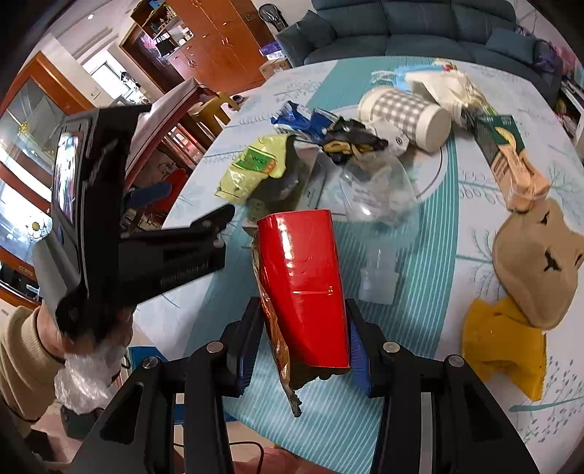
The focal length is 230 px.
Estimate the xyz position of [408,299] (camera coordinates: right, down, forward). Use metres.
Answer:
(0.090, 0.043, 0.169)

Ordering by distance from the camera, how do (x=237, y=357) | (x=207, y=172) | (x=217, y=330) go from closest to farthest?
1. (x=237, y=357)
2. (x=217, y=330)
3. (x=207, y=172)

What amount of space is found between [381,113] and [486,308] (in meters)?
0.23

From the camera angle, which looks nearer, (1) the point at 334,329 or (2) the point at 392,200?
(1) the point at 334,329

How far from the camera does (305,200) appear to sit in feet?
0.84

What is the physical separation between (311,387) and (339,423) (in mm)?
43

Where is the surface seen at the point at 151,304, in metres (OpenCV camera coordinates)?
(-0.241, 0.092, 0.293)

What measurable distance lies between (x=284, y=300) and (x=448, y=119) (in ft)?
0.87

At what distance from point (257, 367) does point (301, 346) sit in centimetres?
12.7

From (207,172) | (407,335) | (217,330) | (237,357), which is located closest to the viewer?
(237,357)

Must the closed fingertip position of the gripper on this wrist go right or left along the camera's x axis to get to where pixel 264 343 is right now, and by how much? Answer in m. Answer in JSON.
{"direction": "left", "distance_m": 0.037}

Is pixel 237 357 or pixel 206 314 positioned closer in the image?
pixel 237 357

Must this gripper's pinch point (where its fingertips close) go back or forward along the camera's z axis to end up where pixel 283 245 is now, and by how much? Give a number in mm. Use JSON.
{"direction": "back", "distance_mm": 28}

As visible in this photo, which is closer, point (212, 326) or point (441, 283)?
point (441, 283)

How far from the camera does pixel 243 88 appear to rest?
2441mm

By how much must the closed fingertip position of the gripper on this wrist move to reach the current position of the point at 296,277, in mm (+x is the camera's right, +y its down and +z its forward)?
(-3, -23, -31)

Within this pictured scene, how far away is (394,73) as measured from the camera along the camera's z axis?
0.883 ft

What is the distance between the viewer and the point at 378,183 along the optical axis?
187 millimetres

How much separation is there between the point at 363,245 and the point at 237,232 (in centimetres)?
15.7

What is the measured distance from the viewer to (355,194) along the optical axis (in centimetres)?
18.7

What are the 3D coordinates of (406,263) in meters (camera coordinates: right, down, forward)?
(0.093, 0.014, 0.182)

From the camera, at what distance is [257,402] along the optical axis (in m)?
0.18

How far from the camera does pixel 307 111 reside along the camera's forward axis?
317 millimetres

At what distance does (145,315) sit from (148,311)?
0.01 metres

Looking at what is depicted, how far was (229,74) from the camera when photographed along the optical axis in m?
2.23

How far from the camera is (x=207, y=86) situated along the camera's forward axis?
1064 mm

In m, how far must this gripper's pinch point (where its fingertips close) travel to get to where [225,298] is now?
0.14
